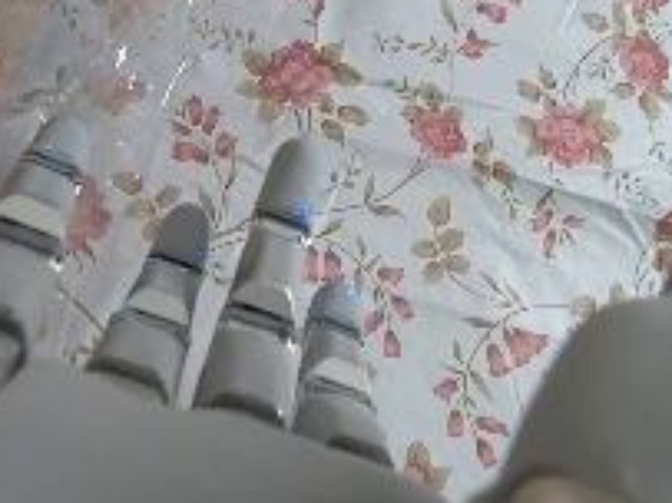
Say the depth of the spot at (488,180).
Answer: ~25 inches.
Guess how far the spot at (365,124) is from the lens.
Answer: ~24 inches.
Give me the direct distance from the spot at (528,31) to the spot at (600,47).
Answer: ~3 inches.
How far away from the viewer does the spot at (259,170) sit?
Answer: ~23 inches.
